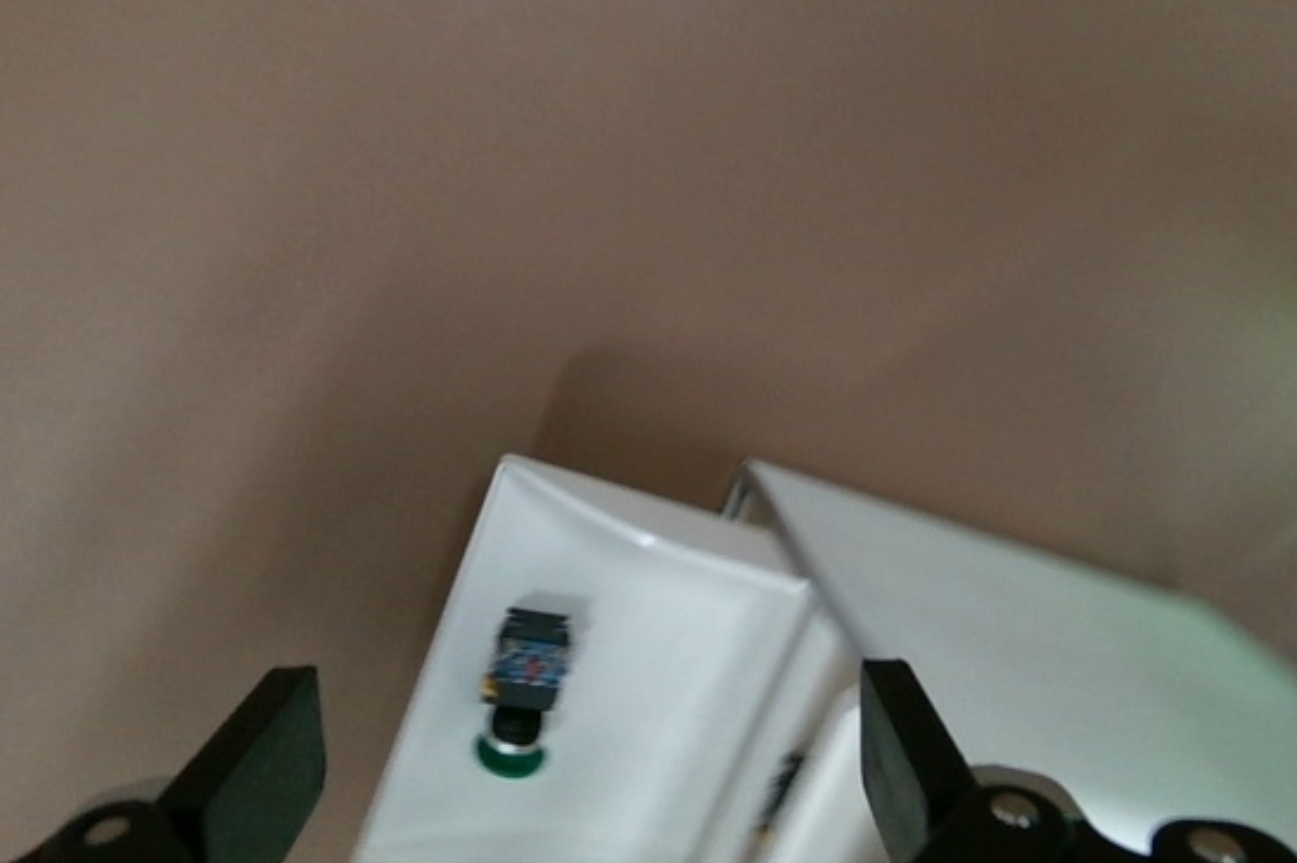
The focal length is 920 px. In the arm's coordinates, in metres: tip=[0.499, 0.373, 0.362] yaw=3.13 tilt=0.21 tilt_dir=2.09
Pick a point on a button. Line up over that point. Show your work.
Button: at (522, 686)
Spot straight below the gripper: (554, 267)
Error right in the image ≈ -0.027 m
Error up in the image ≈ -0.189 m
Image right, in the arm's axes = (cos(yaw), sin(yaw)) = (cos(3.13), sin(3.13)) = (-1.000, 0.012)
Image up, in the arm's axes = (-sin(yaw), cos(yaw)) = (-0.012, -1.000)
Move = error right × image right + error up × image up = -0.027 × (-1.000, 0.012) + (-0.189) × (-0.012, -1.000) = (0.029, 0.189) m
Target = tip + move = (0.499, 0.373) + (0.029, 0.189) = (0.528, 0.562) m
Distance to move = √(0.029² + 0.189²) = 0.191 m
Lined up before the move (within 0.02 m)? 0.191 ≥ 0.02, so no
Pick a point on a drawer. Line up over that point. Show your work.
Drawer: at (423, 769)
Spot straight below the gripper: (554, 267)
Error right in the image ≈ -0.083 m
Error up in the image ≈ -0.251 m
Image right, in the arm's axes = (cos(yaw), sin(yaw)) = (cos(3.13), sin(3.13)) = (-1.000, 0.012)
Image up, in the arm's axes = (-sin(yaw), cos(yaw)) = (-0.012, -1.000)
Move = error right × image right + error up × image up = -0.083 × (-1.000, 0.012) + (-0.251) × (-0.012, -1.000) = (0.086, 0.250) m
Target = tip + move = (0.499, 0.373) + (0.086, 0.250) = (0.585, 0.623) m
Distance to move = √(0.086² + 0.250²) = 0.264 m
Lined up before the move (within 0.02 m)? 0.264 ≥ 0.02, so no
